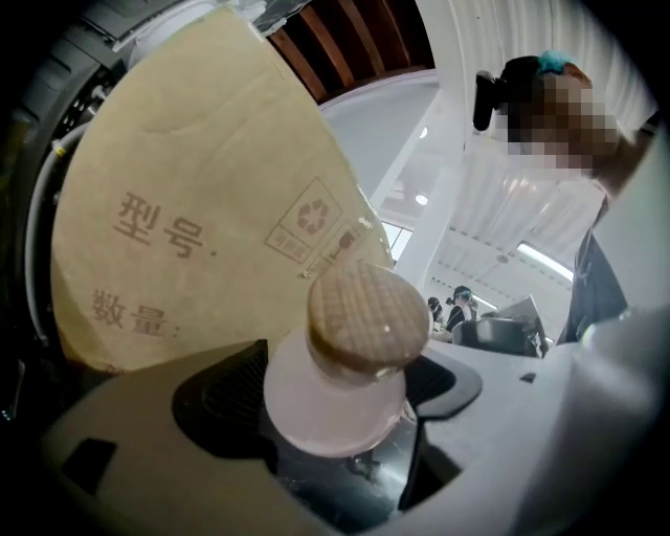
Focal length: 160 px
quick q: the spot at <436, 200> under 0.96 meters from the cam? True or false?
False
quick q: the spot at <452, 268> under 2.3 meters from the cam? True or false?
False
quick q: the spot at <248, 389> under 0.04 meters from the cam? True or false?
False
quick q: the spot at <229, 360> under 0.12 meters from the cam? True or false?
True
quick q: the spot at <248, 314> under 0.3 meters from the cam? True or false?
True
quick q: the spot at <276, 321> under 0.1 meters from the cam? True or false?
False
